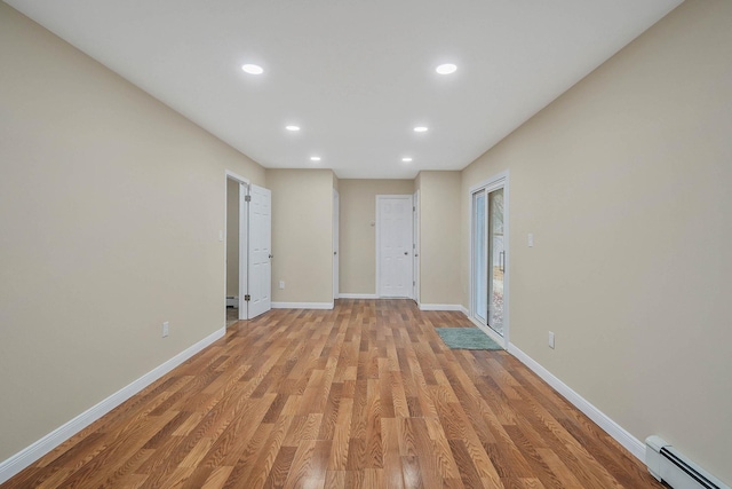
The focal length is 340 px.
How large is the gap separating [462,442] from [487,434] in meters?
0.20

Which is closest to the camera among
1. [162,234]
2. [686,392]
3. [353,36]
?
[686,392]

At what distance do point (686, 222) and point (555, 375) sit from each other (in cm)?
162

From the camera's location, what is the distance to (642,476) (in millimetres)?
1701

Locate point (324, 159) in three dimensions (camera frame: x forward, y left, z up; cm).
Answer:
(504, 63, 127)

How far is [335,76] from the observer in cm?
244

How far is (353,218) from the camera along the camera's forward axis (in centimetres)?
670

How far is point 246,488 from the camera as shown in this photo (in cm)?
161

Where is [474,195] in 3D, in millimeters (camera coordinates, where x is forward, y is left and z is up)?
(5102, -1644, 748)

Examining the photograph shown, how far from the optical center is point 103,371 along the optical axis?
7.55 feet

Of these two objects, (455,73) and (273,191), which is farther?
(273,191)

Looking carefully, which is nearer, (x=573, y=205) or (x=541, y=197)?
(x=573, y=205)

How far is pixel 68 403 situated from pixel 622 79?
3.88 meters

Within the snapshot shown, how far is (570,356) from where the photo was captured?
8.31 feet

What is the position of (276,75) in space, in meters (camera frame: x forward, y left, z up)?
(2.43, 0.65, 1.23)

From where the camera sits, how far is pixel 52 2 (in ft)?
5.55

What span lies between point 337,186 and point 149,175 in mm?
4078

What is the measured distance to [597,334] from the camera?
222 centimetres

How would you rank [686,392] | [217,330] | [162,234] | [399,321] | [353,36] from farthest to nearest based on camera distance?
1. [399,321]
2. [217,330]
3. [162,234]
4. [353,36]
5. [686,392]

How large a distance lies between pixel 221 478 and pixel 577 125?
3.17 m

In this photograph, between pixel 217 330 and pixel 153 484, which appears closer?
pixel 153 484

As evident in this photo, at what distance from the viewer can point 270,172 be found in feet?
19.0

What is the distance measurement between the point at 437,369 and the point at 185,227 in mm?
2780
